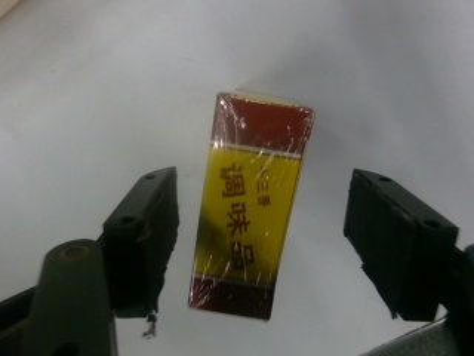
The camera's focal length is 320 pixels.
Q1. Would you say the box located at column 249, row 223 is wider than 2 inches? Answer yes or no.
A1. No

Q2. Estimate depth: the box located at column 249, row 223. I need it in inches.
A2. 3.3 inches

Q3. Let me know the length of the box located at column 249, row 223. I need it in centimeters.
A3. 6.0 centimeters

